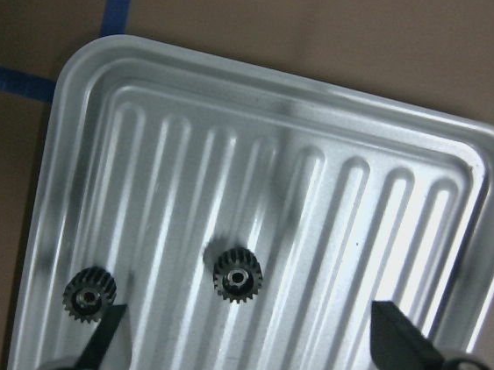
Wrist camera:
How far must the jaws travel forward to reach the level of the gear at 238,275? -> Only counting the approach direction, the gear at 238,275 is forward of the fingertip plane by 0.8 in.
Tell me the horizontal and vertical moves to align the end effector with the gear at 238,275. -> The planar move that aligns the end effector with the gear at 238,275 is 0.1 in left and 0.3 in up.
